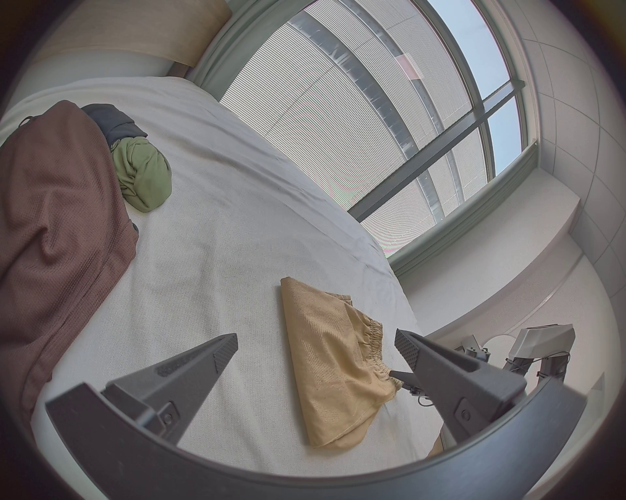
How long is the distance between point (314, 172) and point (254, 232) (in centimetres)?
107.8

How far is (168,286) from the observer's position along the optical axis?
15.3 cm

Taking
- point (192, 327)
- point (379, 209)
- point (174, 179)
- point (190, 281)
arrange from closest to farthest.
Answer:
point (192, 327) → point (190, 281) → point (174, 179) → point (379, 209)

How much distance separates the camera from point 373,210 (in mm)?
1414

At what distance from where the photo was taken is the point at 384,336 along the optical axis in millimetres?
462

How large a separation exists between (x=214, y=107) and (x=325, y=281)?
91.4 centimetres

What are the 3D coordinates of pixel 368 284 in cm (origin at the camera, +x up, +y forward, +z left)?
(-13.2, 64.5, -22.3)

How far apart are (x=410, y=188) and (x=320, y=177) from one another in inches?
32.11

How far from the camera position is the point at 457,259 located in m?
1.575

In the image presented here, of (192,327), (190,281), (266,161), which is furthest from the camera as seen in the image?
(266,161)

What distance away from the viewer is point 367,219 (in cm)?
149.4

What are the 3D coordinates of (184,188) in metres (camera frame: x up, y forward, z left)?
(0.109, 0.241, 0.224)

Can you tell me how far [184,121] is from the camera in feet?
1.076

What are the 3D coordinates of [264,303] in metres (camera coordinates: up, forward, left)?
(-0.080, 0.244, 0.073)

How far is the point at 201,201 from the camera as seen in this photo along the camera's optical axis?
10.14 inches

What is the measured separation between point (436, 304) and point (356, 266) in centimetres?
163.0

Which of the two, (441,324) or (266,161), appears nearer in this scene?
(266,161)

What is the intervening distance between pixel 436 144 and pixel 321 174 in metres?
1.039

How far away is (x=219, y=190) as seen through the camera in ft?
1.018

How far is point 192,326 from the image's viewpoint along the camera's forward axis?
5.96 inches

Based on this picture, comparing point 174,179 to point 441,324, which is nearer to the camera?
point 174,179

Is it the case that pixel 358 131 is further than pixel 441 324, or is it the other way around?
pixel 441 324

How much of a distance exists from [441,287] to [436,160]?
52.92 inches
